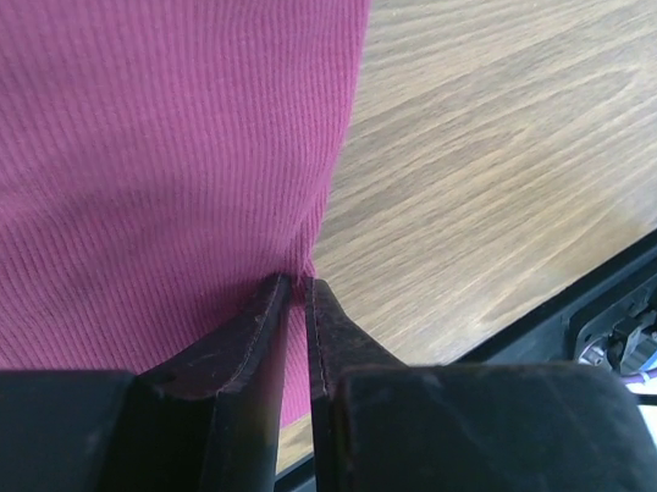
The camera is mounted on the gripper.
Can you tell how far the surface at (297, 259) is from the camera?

15.2 cm

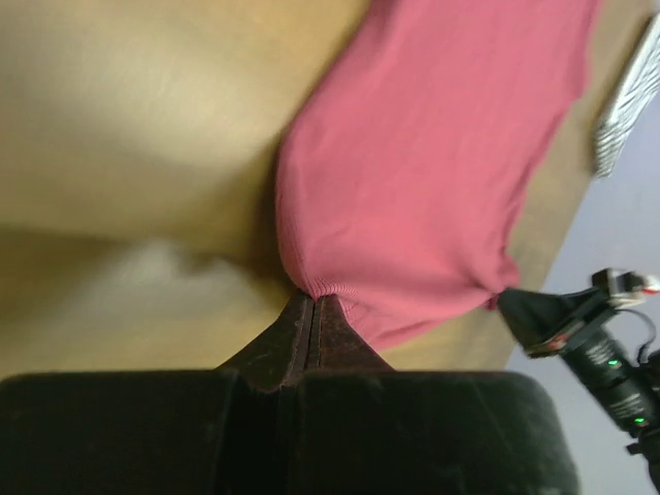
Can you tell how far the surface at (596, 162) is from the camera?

67.1 cm

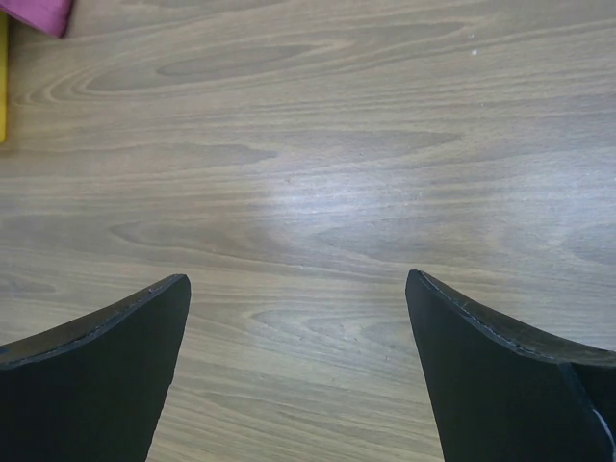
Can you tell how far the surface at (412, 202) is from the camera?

25.7 cm

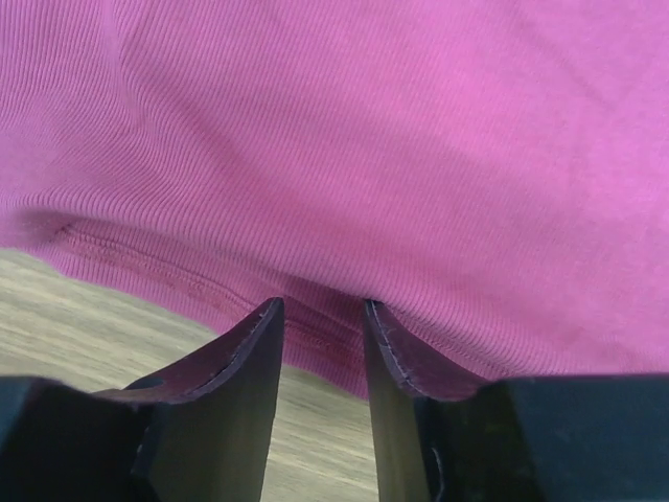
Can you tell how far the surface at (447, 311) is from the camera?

15.1 cm

